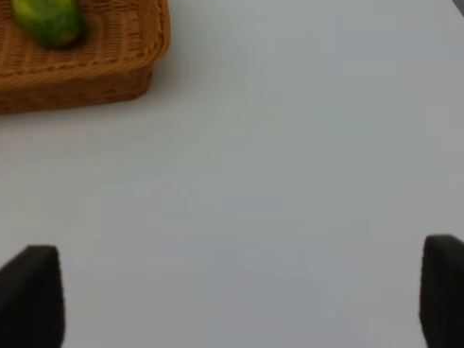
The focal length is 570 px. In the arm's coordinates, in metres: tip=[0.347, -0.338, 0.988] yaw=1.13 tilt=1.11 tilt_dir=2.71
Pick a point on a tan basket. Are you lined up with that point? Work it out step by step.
Tan basket: at (43, 83)
Spot straight below the gripper: below the picture
Offset right in the picture ≈ -0.157 m
Offset up in the picture ≈ 0.289 m
Picture right, in the arm's axes = (cos(yaw), sin(yaw)) = (cos(1.13), sin(1.13)) = (0.427, 0.904)
Picture up, in the arm's axes = (-sin(yaw), cos(yaw)) = (-0.904, 0.427)
Move = offset right · picture right + offset up · picture up = -0.157 · (0.427, 0.904) + 0.289 · (-0.904, 0.427) = (-0.328, -0.019) m
Goal = tip + move = (0.347, -0.338) + (-0.328, -0.019) = (0.019, -0.357) m
Length of the move = √((-0.328)² + (-0.019)²) = 0.329 m
Lined up (within 0.02 m)? 0.329 ≥ 0.02, so no
